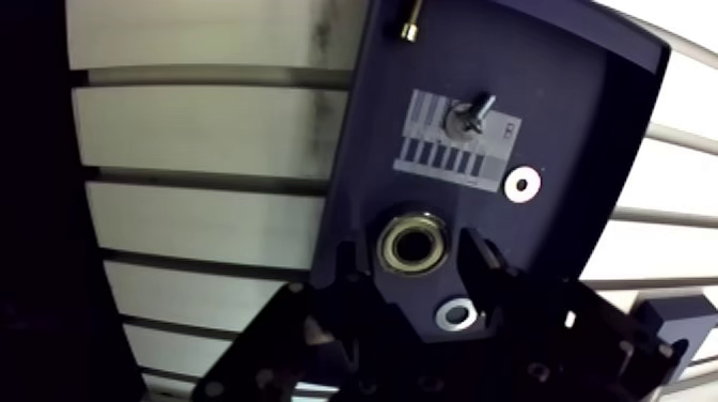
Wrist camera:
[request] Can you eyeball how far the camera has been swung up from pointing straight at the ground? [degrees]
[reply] about 26 deg
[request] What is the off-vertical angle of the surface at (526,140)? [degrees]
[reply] about 90 deg
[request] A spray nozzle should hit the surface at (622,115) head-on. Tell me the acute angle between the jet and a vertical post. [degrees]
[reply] about 68 deg
